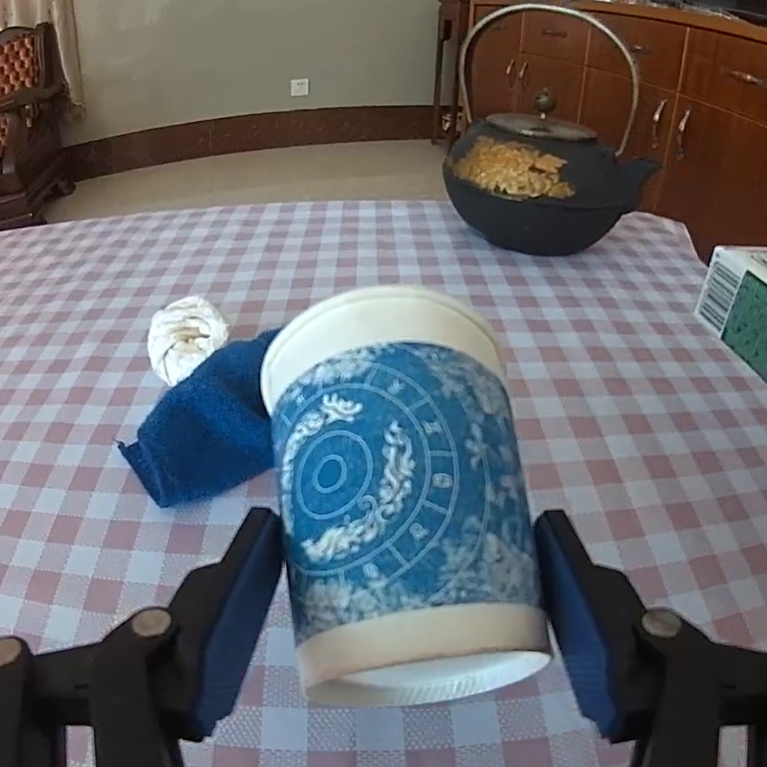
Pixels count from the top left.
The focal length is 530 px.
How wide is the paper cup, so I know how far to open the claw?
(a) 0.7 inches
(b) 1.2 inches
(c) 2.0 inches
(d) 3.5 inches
(c) 2.0 inches
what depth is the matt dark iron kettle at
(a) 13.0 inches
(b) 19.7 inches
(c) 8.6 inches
(a) 13.0 inches
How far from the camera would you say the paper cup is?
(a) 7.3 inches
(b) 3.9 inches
(b) 3.9 inches
